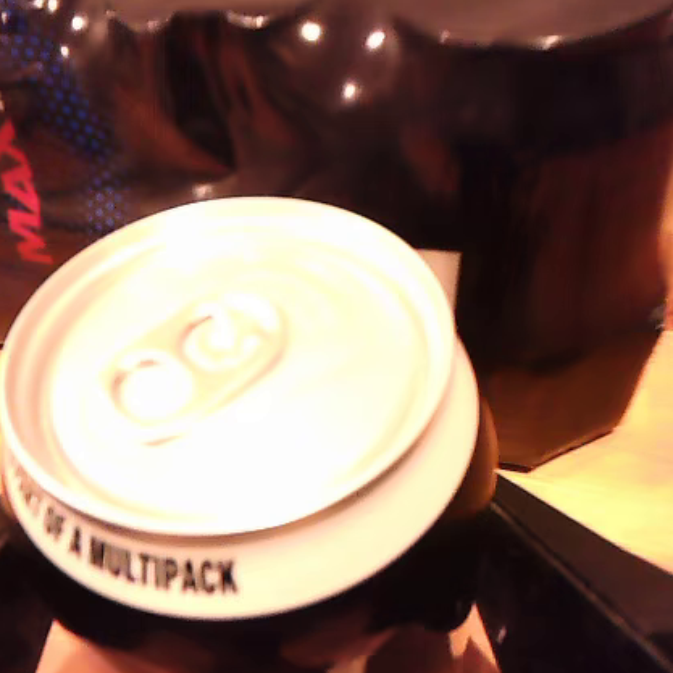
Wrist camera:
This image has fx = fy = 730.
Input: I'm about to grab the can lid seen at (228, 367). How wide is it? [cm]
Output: 5.4 cm
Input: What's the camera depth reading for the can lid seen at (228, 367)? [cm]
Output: 8.4 cm
